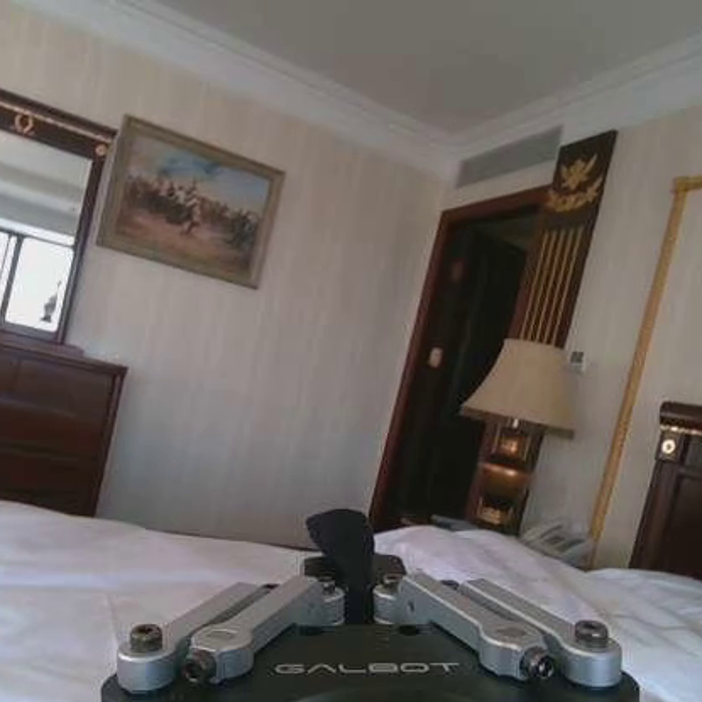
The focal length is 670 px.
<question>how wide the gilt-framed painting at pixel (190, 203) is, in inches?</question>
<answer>Roughly 31.2 inches.</answer>
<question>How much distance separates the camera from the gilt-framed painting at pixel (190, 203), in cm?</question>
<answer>Somewhere near 317.8 centimetres.</answer>
